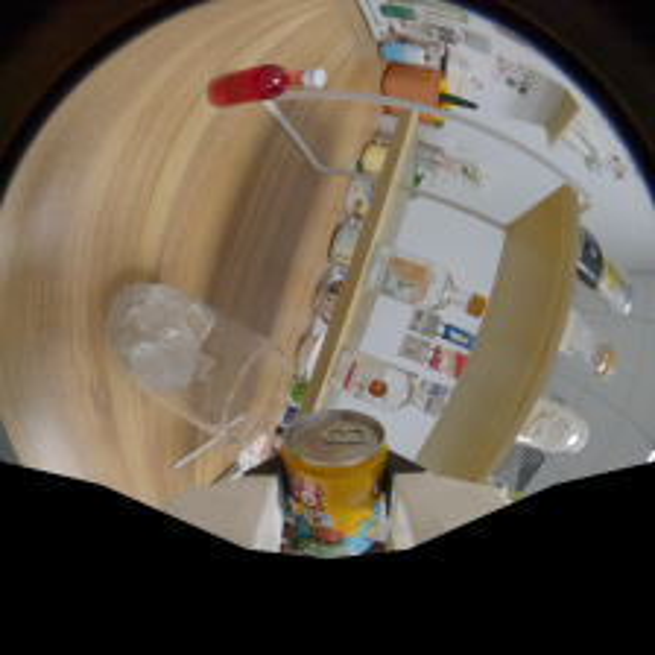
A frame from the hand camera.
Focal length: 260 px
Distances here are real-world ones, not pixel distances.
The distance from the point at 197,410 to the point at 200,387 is 0.014 m.
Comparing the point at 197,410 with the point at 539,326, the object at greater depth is the point at 539,326.
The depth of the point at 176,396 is 0.115 m.
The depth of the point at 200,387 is 0.111 m.
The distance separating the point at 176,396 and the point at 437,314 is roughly 1.972 m.
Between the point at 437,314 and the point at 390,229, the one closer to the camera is the point at 390,229.
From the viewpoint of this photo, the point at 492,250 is 1.660 m away.
